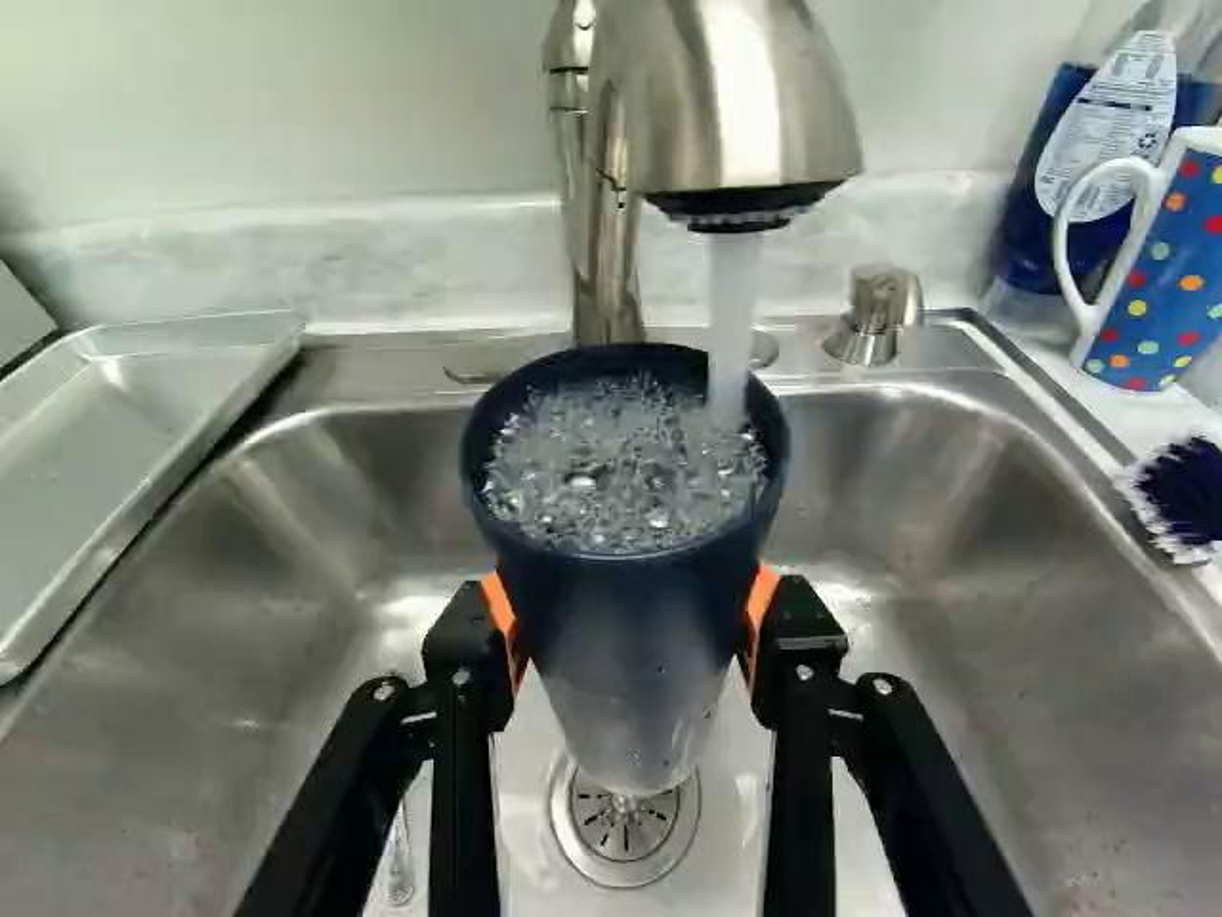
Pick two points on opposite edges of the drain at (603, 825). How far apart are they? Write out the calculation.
Actual size: about 10.5 cm
Edge pixels: (550, 820), (693, 836)
Size in the image = sqrt((693 - 550)^2 + (836 - 820)^2) = 144 px
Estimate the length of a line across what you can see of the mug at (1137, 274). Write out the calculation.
Actual size: about 14.6 cm
Edge pixels: (1137, 157), (1137, 390)
Size in the image = 390 - 157 = 233 px
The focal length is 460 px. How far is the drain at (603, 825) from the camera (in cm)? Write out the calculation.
Distance from the camera = focal length * actual size / size in the image = 460 * 10.5 / 144 = 33.5 cm
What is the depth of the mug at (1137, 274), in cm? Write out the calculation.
Distance from the camera = focal length * actual size / size in the image = 460 * 14.6 / 233 = 28.8 cm
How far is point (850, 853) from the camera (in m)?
0.31
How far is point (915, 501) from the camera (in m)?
0.36
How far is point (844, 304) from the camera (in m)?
0.41
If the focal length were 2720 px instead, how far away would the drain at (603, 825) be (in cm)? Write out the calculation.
Distance from the camera = focal length * actual size / size in the image = 2720 * 10.5 / 144 = 198.3 cm
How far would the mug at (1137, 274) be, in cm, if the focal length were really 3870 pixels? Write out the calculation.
Distance from the camera = focal length * actual size / size in the image = 3870 * 14.6 / 233 = 242.5 cm
